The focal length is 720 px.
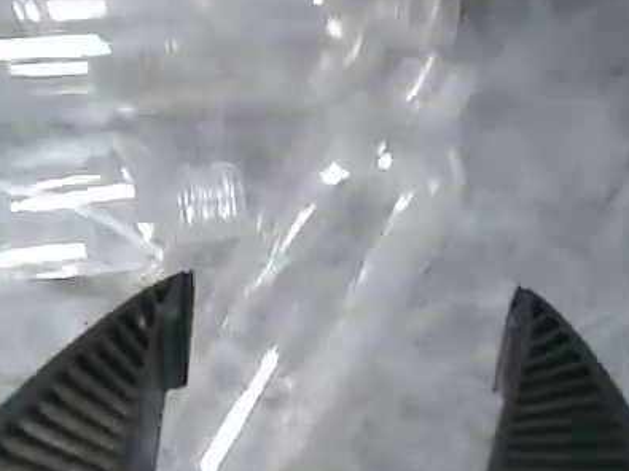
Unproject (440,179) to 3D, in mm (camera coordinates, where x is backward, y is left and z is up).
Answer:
(-187, -33, 15)

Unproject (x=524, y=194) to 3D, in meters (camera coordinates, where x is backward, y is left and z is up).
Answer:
(-0.188, -0.054, 0.011)

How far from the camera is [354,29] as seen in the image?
178 mm

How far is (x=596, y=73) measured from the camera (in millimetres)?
179

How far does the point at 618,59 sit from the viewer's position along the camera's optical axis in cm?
17.8

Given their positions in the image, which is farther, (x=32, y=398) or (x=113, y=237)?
(x=113, y=237)

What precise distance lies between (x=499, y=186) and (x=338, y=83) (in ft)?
0.16

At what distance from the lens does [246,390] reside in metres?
0.21

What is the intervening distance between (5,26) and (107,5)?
28mm

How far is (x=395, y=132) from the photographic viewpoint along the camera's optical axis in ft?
0.60

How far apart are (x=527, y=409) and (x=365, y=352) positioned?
0.10 m

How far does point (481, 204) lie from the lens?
0.19 meters

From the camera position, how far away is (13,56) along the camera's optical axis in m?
0.18

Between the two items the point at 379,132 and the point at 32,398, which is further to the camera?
the point at 379,132

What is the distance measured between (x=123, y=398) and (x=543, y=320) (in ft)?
0.22

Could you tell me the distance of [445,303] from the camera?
197 mm

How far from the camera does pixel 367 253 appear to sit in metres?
0.19

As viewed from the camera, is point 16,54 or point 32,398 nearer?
point 32,398

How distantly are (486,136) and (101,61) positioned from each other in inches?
3.98

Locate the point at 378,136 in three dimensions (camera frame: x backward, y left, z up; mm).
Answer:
(-185, -16, 26)

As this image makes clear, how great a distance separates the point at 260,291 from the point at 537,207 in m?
0.08
